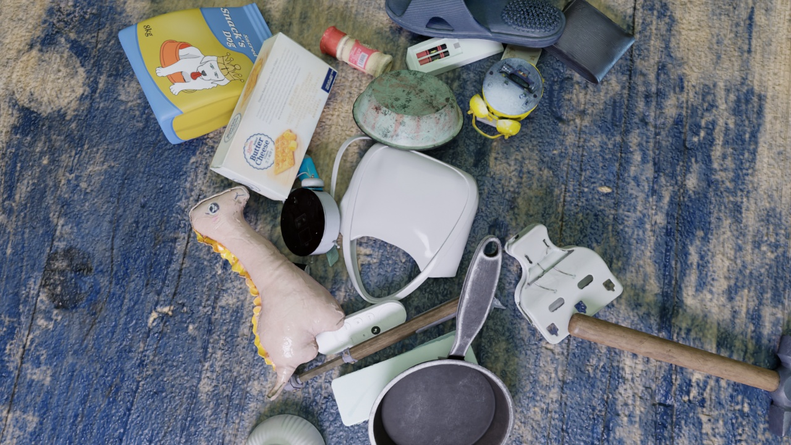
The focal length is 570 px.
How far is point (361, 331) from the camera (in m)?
0.78
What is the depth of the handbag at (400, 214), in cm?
79.9
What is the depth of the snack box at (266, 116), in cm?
79.6
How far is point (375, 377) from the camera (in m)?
0.73
